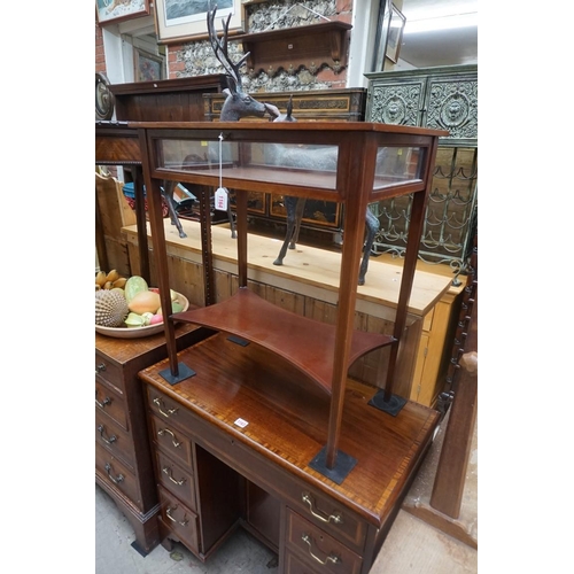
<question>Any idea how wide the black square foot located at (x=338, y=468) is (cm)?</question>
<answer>7.7 cm</answer>
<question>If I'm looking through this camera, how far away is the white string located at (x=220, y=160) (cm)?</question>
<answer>110.3 cm</answer>
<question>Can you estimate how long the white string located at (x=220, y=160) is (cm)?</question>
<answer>12.9 cm</answer>
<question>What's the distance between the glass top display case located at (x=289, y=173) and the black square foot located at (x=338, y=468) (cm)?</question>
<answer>73.6 cm</answer>
